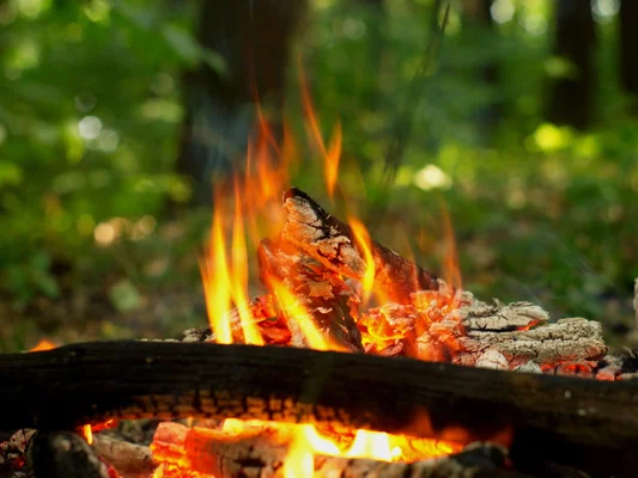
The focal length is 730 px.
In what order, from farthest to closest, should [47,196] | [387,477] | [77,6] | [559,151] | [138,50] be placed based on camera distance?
[559,151] → [47,196] → [138,50] → [77,6] → [387,477]

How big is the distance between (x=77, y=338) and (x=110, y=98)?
4222 millimetres

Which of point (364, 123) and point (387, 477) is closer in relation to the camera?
point (387, 477)

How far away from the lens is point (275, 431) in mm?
2530

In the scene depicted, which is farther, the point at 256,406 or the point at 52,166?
the point at 52,166

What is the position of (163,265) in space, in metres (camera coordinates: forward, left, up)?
(6.58, 1.40, -0.24)

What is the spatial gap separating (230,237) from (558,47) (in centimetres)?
847

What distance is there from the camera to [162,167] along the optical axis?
402 inches

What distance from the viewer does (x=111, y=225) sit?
7876 mm

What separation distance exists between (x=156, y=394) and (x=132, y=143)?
8.18m

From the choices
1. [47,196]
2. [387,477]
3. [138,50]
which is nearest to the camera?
[387,477]

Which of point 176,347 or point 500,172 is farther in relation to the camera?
point 500,172

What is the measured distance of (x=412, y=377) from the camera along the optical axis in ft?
7.18

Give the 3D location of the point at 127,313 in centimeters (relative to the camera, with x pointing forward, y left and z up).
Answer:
(586, 153, -60)

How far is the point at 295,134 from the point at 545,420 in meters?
6.95

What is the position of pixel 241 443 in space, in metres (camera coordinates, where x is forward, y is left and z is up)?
(2.50, 0.27, -0.70)

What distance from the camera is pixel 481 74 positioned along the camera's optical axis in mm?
15027

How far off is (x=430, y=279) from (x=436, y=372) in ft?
3.46

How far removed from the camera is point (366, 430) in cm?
231

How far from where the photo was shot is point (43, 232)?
677 centimetres

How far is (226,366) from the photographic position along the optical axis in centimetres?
232

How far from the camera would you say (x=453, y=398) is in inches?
84.3

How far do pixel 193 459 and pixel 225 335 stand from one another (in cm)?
51
